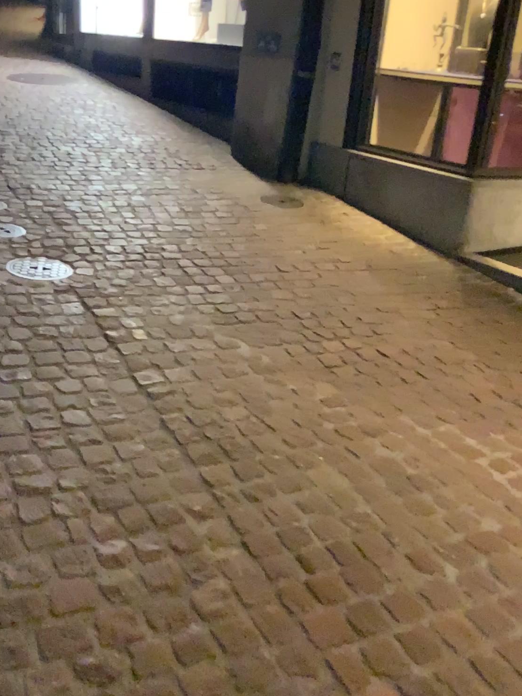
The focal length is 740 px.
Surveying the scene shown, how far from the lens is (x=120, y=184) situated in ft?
15.6

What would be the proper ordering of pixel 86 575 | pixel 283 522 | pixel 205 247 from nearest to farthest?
pixel 86 575 < pixel 283 522 < pixel 205 247

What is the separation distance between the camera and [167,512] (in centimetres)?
203

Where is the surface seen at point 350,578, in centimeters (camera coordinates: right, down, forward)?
(23, 59, 190)

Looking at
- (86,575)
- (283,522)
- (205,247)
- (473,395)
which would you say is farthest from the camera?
(205,247)

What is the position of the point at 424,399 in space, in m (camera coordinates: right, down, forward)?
(0.62, 0.19, 2.83)

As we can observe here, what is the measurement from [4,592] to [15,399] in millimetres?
850

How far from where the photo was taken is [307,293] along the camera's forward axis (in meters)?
3.66

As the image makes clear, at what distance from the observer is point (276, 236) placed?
4.33 meters

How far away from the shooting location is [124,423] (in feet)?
7.79

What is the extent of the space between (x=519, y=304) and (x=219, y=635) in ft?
9.15

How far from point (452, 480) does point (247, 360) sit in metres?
0.94

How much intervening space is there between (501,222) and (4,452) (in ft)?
10.9

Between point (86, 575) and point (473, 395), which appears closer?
point (86, 575)

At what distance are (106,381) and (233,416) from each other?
18.6 inches

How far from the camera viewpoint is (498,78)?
418cm

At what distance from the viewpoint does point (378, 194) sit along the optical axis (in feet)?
16.1

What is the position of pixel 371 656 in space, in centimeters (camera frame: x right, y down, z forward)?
(25, 70, 168)

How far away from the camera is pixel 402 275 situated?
13.3ft

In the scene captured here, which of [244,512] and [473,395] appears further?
[473,395]

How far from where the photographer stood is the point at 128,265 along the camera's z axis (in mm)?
3640

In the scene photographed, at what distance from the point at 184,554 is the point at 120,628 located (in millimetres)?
295

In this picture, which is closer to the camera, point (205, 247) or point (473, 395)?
point (473, 395)
